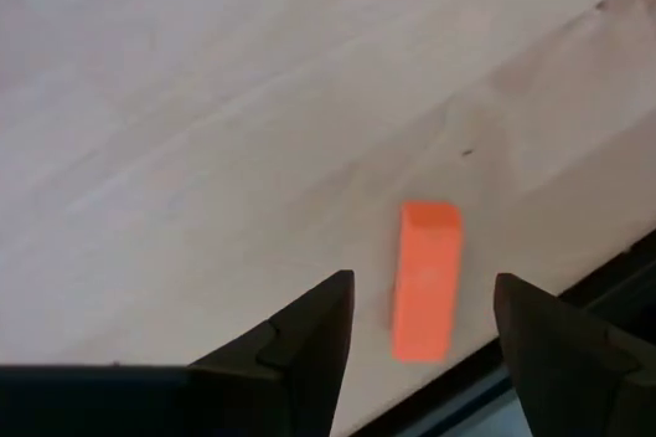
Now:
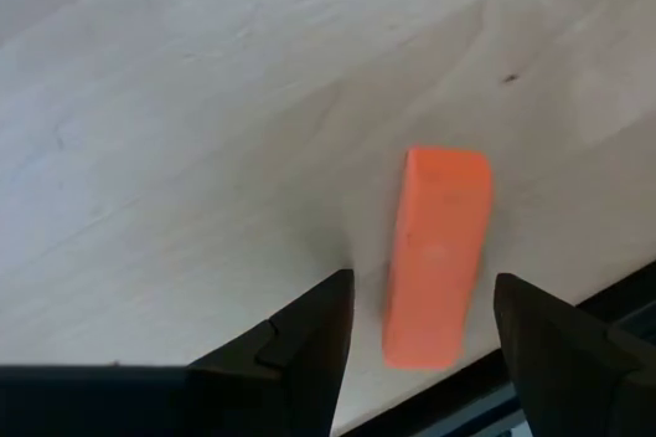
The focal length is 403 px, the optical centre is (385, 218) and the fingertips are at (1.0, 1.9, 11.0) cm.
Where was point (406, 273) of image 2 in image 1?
[404, 293]
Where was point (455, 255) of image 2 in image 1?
[438, 276]
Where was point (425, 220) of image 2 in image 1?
[414, 255]
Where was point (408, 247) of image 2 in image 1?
[403, 275]
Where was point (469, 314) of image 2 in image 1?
[455, 318]
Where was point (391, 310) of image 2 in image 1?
[395, 322]
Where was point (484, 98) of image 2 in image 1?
[450, 168]
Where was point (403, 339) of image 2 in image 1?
[405, 340]
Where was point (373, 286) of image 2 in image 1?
[381, 306]
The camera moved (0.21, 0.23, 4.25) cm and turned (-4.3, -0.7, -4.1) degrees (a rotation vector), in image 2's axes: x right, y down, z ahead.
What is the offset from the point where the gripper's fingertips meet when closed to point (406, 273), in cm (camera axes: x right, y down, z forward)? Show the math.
In image 1: (404, 293)
Lens distortion: small
With the camera's turn undone = (404, 293) rotated by (4.3, 0.7, 4.1) degrees = (404, 263)
Disparity in y = 263 - 273 = -10 px
Pixels from centre = 263 - 218 = 45 px
Depth = (focal length * move down - pixels from centre * move ahead) / disparity = (403 * 0.23 - 45 * 4.25) / (-10) = (92.69 - 191.25) / (-10) = -98.56 / (-10) = 9.9 cm
Right of the camera = (x - centre x) * depth / focal length = (406 - 385) * 9.9 / 403 = 0.5 cm
Down from the camera = (y - centre y) * depth / focal length = (273 - 218) * 9.9 / 403 = 1.4 cm
Offset = (right, down, depth) - fingertips = (0.5, 1.4, 9.9) - (1.0, 1.9, 11.0) = (-0.5, -0.5, -1.1) cm
Would closing now pinch that exact spot? yes
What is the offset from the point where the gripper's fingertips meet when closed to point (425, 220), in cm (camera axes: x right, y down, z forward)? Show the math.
In image 1: (414, 255)
Lens distortion: small
With the camera's turn undone = (414, 255) rotated by (4.3, 0.7, 4.1) degrees = (417, 227)
Disparity in x = 417 - 425 = -8 px, too small to triangulate
Depth by eye ~ 9.6 cm
Right of the camera = (x - centre x) * depth / focal length = (425 - 385) * 9.6 / 403 = 1.0 cm
Down from the camera = (y - centre y) * depth / focal length = (220 - 218) * 9.6 / 403 = 0.0 cm
Offset = (right, down, depth) - fingertips = (1.0, 0.0, 9.6) - (1.0, 1.9, 11.0) = (0.0, -1.9, -1.4) cm
Would closing now pinch that exact spot? no
